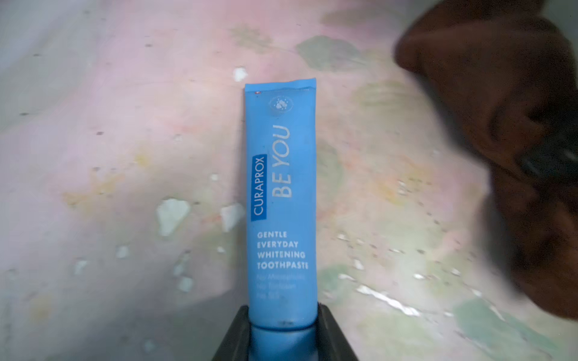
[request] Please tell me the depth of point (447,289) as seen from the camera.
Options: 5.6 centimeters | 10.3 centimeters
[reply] 10.3 centimeters
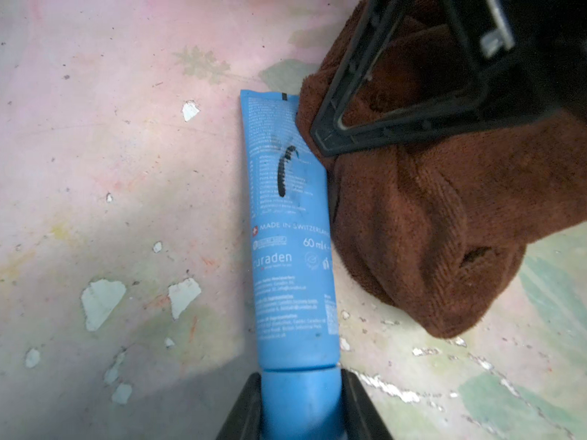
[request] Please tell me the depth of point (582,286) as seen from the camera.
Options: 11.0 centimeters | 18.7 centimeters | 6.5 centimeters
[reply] 11.0 centimeters
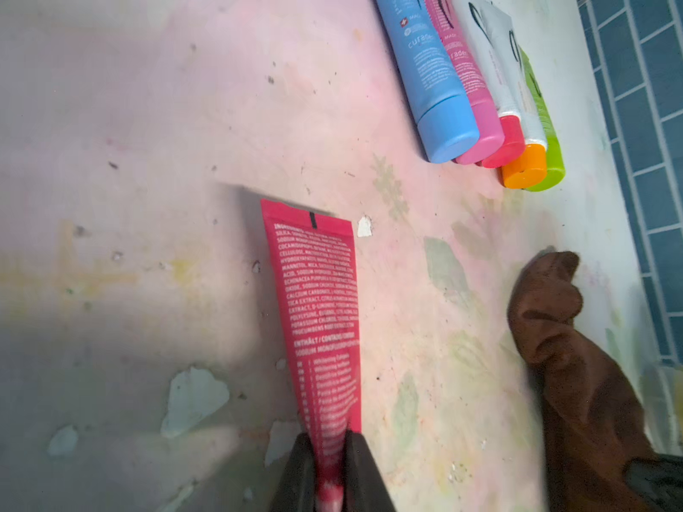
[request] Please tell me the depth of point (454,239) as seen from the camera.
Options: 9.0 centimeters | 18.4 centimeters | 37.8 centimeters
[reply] 18.4 centimeters
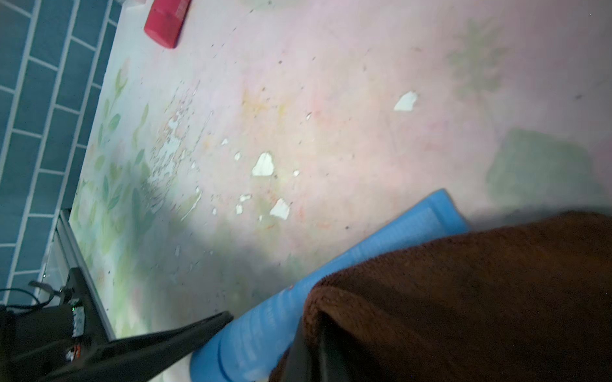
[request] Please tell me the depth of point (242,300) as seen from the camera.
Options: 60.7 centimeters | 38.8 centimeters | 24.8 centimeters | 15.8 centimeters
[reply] 15.8 centimeters
